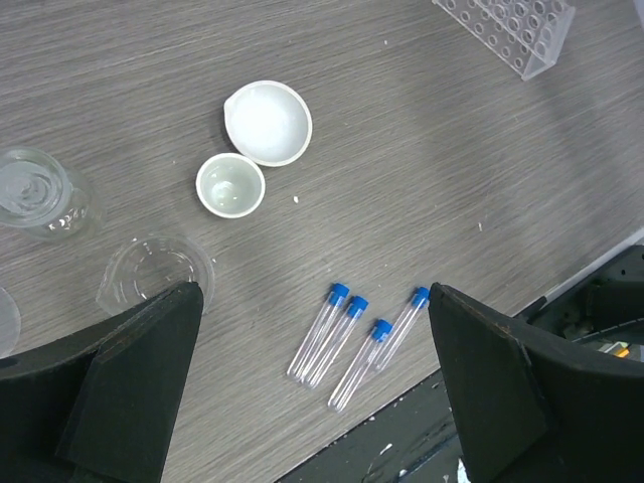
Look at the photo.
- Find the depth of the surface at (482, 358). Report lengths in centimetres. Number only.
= 10.2
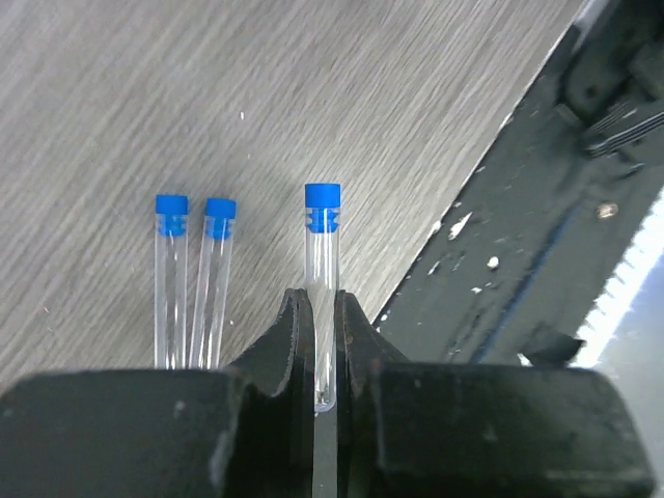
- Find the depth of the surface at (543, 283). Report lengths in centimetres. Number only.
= 22.3
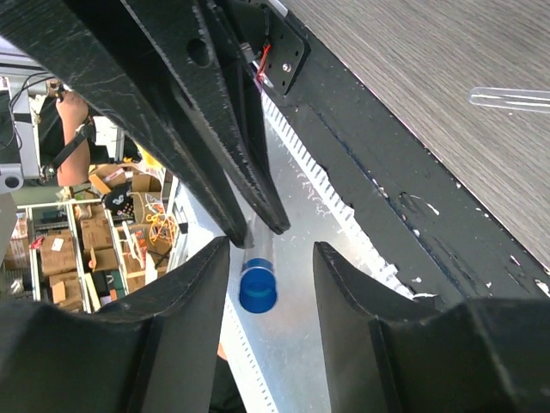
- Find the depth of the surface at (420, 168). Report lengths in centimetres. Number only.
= 29.1
